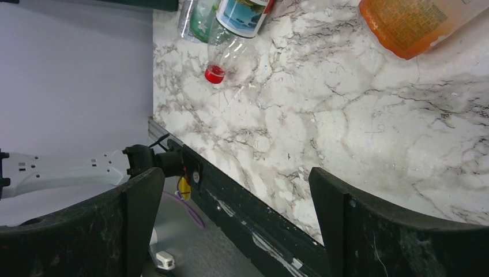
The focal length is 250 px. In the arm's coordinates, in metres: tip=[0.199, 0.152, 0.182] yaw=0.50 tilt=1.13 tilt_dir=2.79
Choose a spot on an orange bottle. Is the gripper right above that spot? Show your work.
Orange bottle: pixel (412, 24)
Where the gripper would land: (376, 145)
Gap right in the picture: about 0.046 m
Gap up in the picture: about 0.093 m
Picture right, in the arm's axes = (cos(yaw), sin(yaw)) = (cos(0.50), sin(0.50)) = (0.878, 0.479)
Picture up, in the arm's axes = (-sin(yaw), cos(yaw)) = (-0.479, 0.878)
Move = gap right * picture right + gap up * picture up = 0.046 * (0.878, 0.479) + 0.093 * (-0.479, 0.878) = (-0.004, 0.104) m
Target = tip + move = (0.199, 0.152) + (-0.004, 0.104) = (0.195, 0.256) m
Length of the move = sqrt((-0.004)^2 + 0.104^2) = 0.104 m
Lined up (within 0.02 m)? 0.104 >= 0.02, so no
